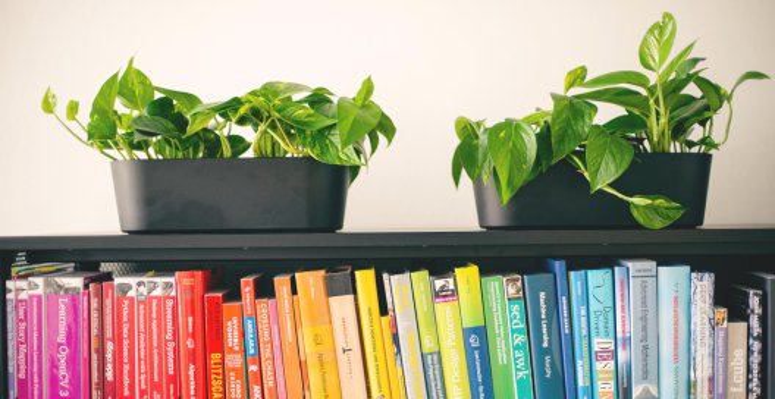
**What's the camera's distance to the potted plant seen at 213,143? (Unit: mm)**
around 1092 millimeters

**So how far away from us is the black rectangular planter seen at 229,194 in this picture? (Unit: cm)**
around 104.8 centimeters

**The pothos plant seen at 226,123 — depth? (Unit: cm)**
around 107.7 centimeters

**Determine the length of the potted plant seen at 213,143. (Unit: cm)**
around 45.4 centimeters

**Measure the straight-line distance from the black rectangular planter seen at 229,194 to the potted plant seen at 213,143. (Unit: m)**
around 0.088 meters

